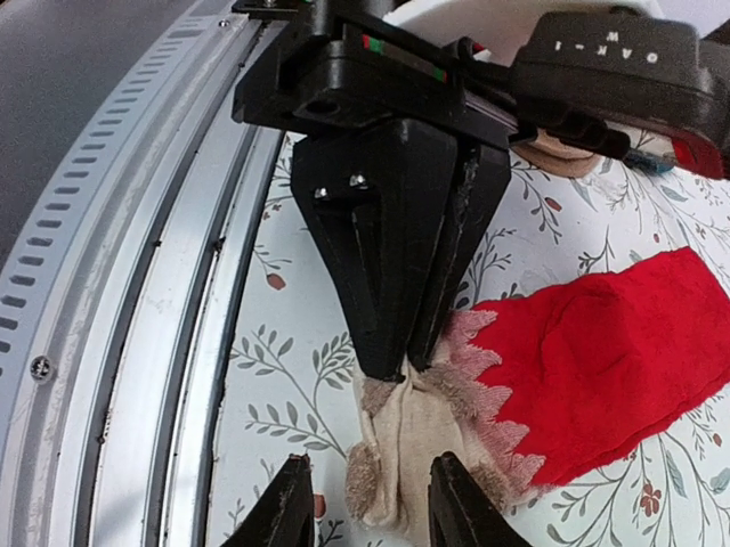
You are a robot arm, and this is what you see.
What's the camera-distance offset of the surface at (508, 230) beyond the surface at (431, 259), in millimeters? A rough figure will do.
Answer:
75 millimeters.
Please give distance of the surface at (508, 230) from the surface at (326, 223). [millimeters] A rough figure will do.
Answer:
100 millimeters.
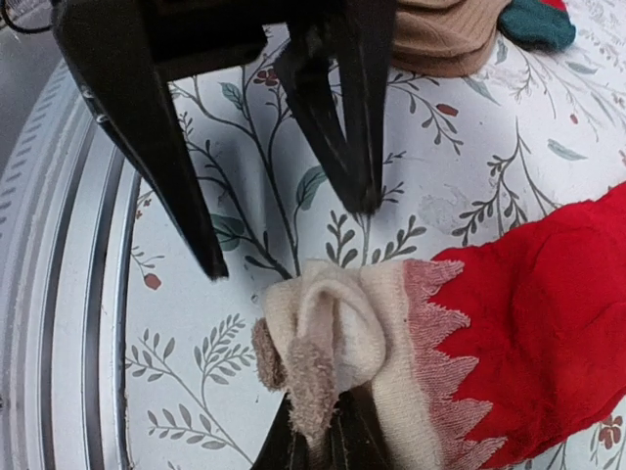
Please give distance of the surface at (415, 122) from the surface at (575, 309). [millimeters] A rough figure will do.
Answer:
106 millimeters.
